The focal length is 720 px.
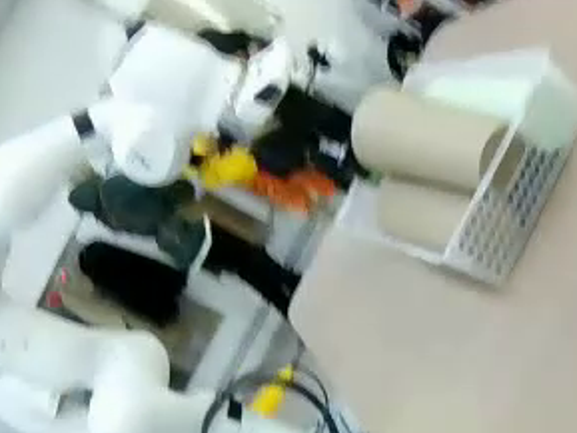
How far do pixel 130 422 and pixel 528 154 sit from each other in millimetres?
659

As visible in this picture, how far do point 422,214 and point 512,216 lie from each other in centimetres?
9.8

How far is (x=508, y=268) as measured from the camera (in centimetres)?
62.4

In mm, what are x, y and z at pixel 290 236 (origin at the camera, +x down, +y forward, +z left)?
(115, 4188, -11)

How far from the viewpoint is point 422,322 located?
0.749 metres

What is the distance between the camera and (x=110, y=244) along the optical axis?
403.5cm

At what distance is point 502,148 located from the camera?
23.42 inches

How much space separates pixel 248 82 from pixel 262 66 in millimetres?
23

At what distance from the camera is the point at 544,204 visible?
627 mm

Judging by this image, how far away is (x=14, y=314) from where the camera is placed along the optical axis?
3.298 ft

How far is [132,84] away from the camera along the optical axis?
0.794m

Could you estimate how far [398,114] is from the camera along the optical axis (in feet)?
2.243

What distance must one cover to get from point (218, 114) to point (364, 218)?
0.733 ft

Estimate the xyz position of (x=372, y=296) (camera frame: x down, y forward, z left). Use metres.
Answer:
(0.102, 0.919, -0.107)

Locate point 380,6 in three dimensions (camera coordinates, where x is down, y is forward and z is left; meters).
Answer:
(-1.121, 3.740, -0.480)

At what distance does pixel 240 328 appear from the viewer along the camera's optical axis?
4306 millimetres
